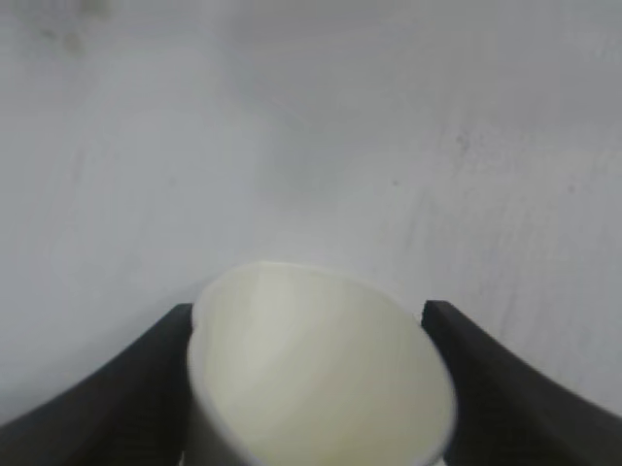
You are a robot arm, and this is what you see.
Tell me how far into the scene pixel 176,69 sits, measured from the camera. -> about 13.7 centimeters
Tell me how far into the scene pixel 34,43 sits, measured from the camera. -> about 13.8 centimeters
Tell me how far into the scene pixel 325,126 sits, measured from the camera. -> about 13.7 centimeters
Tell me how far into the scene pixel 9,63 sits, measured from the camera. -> about 13.9 centimeters
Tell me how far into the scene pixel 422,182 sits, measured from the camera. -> about 13.7 centimeters
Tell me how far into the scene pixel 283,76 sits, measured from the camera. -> about 13.6 centimeters
